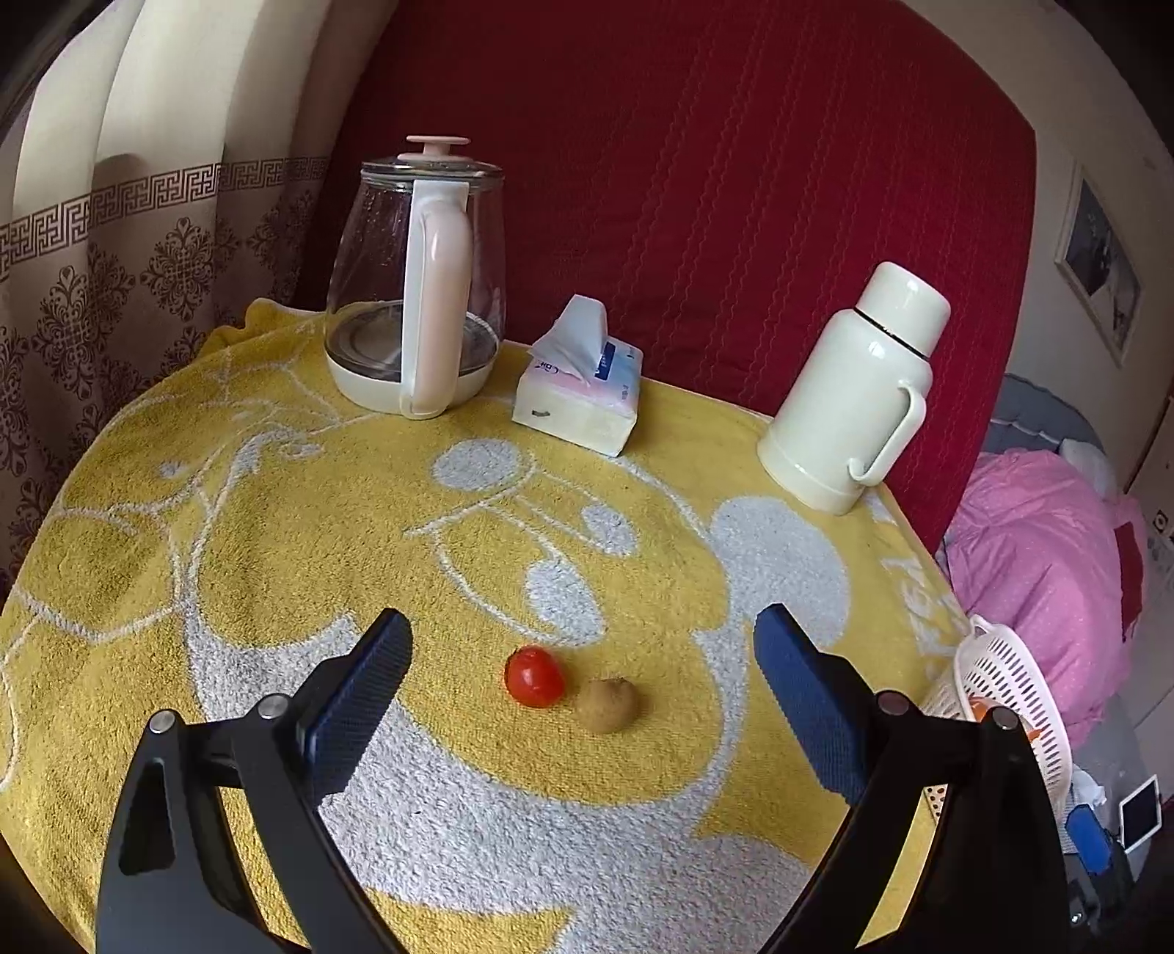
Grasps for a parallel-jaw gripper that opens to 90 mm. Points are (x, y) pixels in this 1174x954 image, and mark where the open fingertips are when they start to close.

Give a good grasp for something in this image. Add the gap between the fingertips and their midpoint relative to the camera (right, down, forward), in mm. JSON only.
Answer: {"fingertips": [[599, 670], [605, 754]], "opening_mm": 44, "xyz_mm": [9, 106, 192]}

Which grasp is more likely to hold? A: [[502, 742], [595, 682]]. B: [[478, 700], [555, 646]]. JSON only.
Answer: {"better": "B", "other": "slips"}

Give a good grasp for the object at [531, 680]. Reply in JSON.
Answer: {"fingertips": [[479, 710], [573, 656]]}

